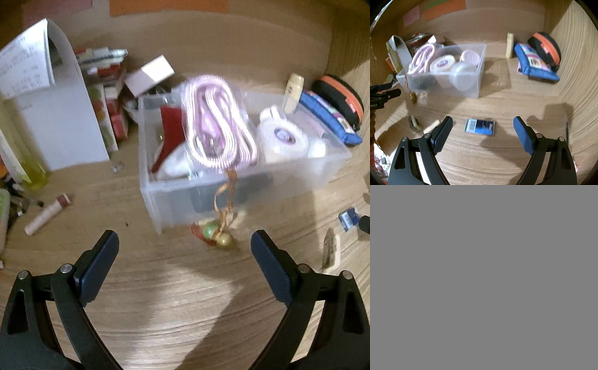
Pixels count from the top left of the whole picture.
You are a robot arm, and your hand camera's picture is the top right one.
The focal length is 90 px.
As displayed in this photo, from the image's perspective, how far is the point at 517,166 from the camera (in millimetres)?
99

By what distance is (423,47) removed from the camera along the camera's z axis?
0.194 meters

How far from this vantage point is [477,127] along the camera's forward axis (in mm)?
145

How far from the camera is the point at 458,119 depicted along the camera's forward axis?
0.537ft

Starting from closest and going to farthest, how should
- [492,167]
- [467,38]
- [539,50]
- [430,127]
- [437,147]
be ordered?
[437,147]
[492,167]
[430,127]
[539,50]
[467,38]

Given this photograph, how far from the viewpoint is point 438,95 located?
0.674 feet

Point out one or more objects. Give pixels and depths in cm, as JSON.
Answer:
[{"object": "desk", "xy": [498, 156], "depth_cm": 11.5}]

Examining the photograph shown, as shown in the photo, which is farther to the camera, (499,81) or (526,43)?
(526,43)

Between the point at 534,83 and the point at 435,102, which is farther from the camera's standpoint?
the point at 534,83

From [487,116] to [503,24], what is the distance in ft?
1.084

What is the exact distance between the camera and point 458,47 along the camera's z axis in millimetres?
246

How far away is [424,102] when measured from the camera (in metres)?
0.193

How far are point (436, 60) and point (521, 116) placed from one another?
240 millimetres

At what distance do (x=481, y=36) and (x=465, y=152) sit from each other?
0.381 metres

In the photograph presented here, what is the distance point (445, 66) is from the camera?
17.6 cm

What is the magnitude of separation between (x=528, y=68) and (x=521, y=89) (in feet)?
0.185

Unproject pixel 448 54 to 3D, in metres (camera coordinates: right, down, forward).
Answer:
(-0.118, -0.142, 0.267)

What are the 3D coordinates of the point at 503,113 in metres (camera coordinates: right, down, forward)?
(0.041, 0.036, 0.168)
